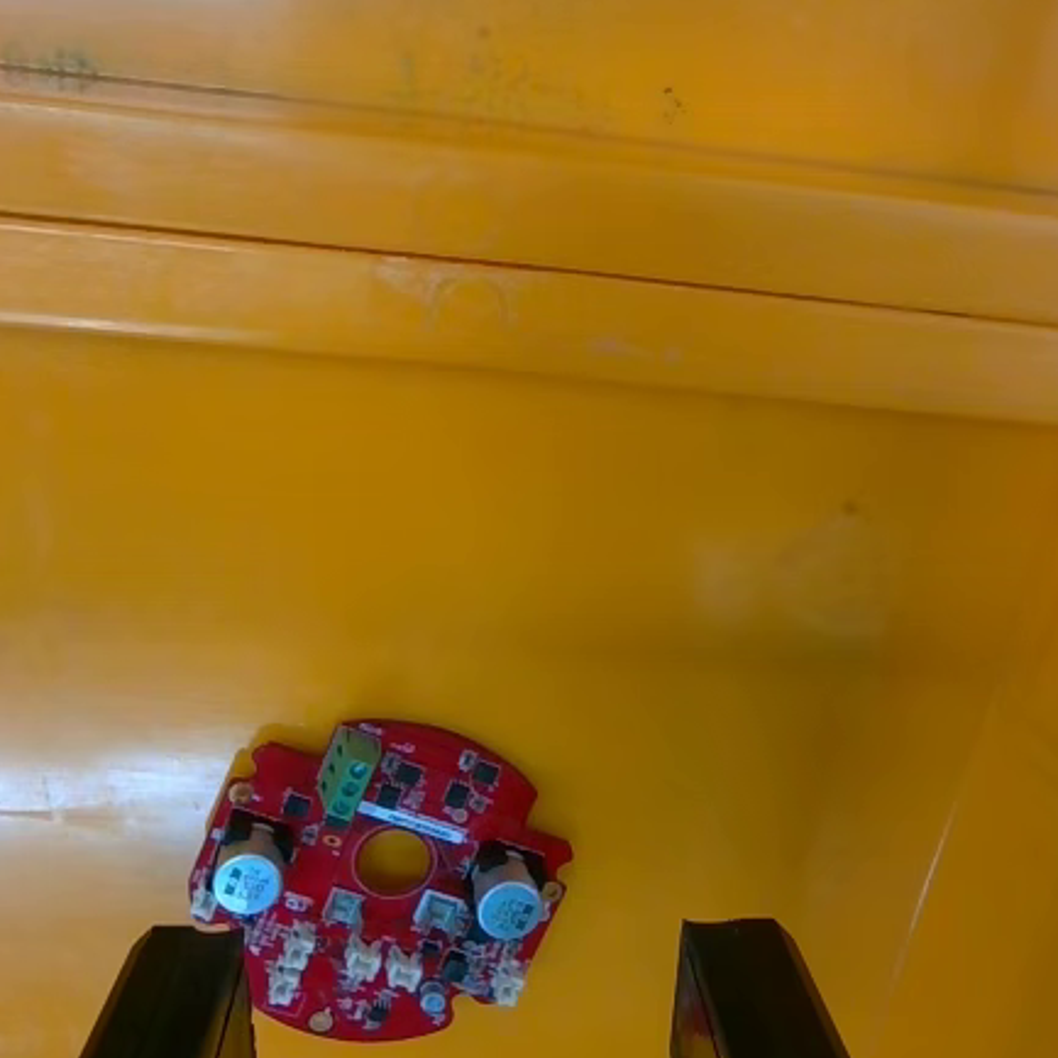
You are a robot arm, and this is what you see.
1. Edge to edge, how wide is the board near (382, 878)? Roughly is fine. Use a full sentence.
From the image, the width of the board near (382, 878) is estimated at 0.09 m.
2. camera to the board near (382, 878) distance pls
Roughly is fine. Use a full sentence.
As far as I can tell, the board near (382, 878) is 0.25 m from the camera.
